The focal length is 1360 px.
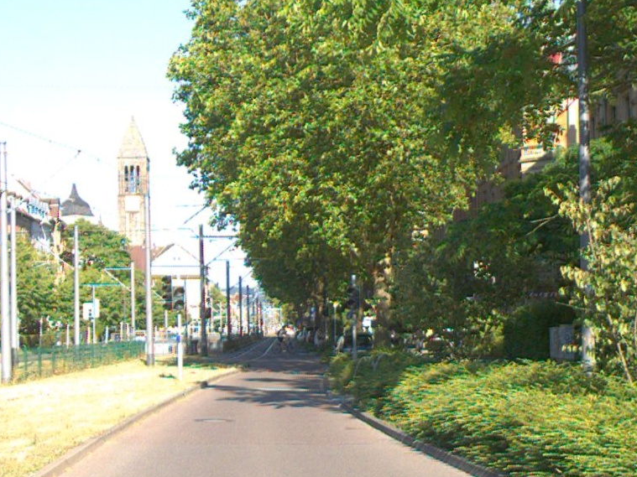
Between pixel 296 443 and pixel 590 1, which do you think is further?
pixel 296 443

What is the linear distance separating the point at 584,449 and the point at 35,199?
3331cm

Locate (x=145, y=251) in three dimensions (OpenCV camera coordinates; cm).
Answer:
(-799, 57, 6260)

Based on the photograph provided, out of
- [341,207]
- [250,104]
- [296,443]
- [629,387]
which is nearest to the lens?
[629,387]

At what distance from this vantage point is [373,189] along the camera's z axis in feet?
141

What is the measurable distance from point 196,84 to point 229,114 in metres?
4.26

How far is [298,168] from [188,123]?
15.7 ft

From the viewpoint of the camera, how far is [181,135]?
47284mm

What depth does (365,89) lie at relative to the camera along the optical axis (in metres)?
42.8

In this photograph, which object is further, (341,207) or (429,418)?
(341,207)

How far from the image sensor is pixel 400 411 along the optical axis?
76.2ft

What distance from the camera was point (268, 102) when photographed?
143ft

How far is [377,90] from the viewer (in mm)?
44369

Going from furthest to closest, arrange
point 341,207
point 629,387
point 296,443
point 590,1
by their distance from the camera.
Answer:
point 341,207 > point 296,443 > point 590,1 > point 629,387

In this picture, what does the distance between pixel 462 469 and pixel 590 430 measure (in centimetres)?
393

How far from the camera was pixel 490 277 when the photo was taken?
26.0 meters

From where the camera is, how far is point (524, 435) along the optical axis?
13473 millimetres

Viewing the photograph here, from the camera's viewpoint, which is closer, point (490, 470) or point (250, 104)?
point (490, 470)

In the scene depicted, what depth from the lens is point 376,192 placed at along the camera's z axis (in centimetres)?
4451

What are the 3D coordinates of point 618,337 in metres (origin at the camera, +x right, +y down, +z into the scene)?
(2.95, 0.93, 13.30)

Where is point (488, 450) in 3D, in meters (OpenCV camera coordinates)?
(1.90, 2.27, 15.13)

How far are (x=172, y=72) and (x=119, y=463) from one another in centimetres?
3396

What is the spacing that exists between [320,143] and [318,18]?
2495 cm
